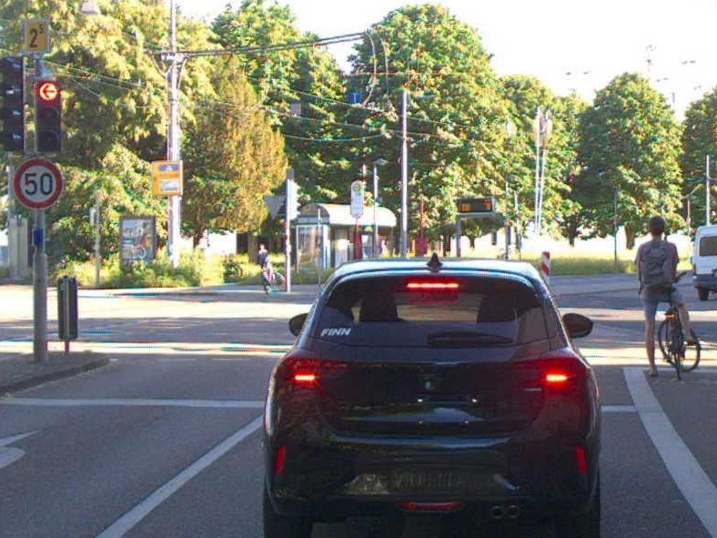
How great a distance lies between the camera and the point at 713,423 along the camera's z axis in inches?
497

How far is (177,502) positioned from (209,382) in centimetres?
765

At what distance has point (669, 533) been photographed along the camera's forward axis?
26.1 feet

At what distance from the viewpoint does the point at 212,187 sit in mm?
63080

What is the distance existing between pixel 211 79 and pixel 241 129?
2645mm

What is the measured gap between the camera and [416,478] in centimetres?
688

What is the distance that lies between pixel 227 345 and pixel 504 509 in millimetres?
15916

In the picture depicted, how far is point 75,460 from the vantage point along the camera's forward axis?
1069 cm

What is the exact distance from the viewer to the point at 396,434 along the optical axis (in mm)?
6929

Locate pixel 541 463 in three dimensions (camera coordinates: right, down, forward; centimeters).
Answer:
(87, 88, 691)

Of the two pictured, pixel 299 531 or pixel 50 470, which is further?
pixel 50 470

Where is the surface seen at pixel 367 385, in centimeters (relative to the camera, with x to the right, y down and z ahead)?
(4, 52, 693)

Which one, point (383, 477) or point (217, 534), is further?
point (217, 534)

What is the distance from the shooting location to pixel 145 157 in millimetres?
65081

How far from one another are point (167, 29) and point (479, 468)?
2171 inches

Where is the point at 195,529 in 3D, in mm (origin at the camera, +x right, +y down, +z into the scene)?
(-880, 1340, 8077)

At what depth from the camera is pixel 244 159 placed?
63147 mm

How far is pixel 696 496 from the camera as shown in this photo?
8.96 meters

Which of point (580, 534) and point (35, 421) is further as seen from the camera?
point (35, 421)

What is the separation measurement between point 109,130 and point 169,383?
148 feet

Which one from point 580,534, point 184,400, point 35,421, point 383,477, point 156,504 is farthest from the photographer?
point 184,400

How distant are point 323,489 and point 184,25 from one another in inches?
2210

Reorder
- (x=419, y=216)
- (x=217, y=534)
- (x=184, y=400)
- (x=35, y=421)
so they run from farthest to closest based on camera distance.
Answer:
(x=419, y=216) → (x=184, y=400) → (x=35, y=421) → (x=217, y=534)
